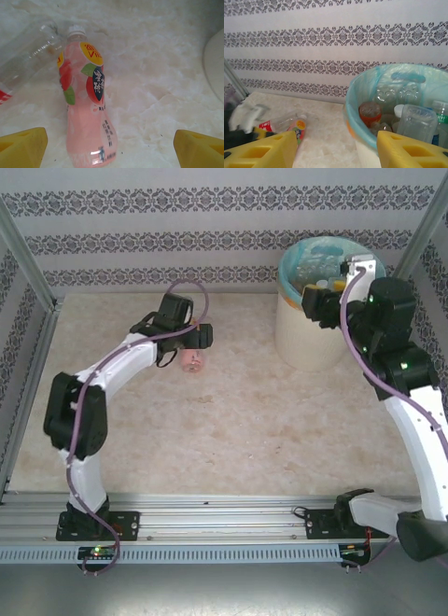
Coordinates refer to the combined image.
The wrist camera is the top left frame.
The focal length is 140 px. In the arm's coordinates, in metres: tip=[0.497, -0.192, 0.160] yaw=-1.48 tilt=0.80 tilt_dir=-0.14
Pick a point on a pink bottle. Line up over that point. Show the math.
Pink bottle: pixel (88, 116)
Spot straight below the gripper: (96, 133)
Offset right in the picture: about -0.011 m
Offset up in the picture: about 0.020 m
Picture right, in the arm's axes = (cos(yaw), sin(yaw)) = (cos(-1.48), sin(-1.48)) = (0.091, -0.996)
Picture up, in the arm's axes = (-sin(yaw), cos(yaw)) = (0.996, 0.091)
Move = offset right * picture right + offset up * picture up = -0.011 * (0.091, -0.996) + 0.020 * (0.996, 0.091) = (0.019, 0.013) m
Target = tip + move = (0.497, -0.192) + (0.019, 0.013) = (0.516, -0.179) m
Distance to move = sqrt(0.019^2 + 0.013^2) = 0.023 m
Lined up to begin with (within 0.02 m)? 0.023 >= 0.02, so no
